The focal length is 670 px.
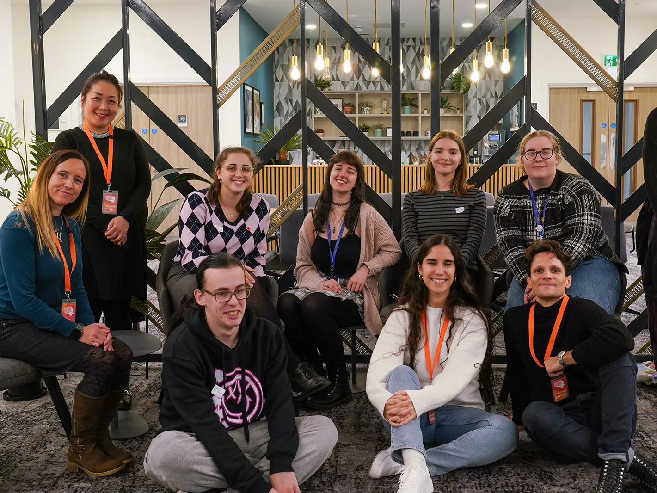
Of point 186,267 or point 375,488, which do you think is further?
point 186,267

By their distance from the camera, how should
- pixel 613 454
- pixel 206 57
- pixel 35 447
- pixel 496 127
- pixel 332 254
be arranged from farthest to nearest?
1. pixel 496 127
2. pixel 206 57
3. pixel 332 254
4. pixel 35 447
5. pixel 613 454

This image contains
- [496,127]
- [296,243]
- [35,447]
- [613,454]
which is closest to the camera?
[613,454]

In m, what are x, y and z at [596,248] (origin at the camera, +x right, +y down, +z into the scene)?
(1.22, 0.01, 3.04)

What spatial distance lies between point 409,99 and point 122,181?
8251 millimetres

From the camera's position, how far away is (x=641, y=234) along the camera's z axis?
3.19 meters

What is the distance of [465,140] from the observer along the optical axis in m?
3.62

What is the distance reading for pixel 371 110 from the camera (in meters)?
11.0

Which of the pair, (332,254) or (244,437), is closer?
(244,437)

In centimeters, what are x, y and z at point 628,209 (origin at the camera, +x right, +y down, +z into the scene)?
(161, -20, 357)

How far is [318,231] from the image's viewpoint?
3.35 meters

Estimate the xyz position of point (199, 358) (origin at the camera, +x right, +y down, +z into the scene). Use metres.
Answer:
(-0.41, 0.35, 2.17)

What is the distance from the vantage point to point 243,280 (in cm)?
218

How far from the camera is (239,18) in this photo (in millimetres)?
8898

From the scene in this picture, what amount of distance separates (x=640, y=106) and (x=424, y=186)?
8.13 metres

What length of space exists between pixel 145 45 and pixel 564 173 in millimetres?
7287

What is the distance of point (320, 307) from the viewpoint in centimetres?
313

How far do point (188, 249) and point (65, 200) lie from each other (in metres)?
0.69

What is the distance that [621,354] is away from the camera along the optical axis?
7.50ft

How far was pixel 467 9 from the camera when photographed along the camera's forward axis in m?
9.44

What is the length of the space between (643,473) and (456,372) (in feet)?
2.25

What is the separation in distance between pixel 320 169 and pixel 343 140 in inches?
139

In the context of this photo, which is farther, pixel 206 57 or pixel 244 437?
pixel 206 57
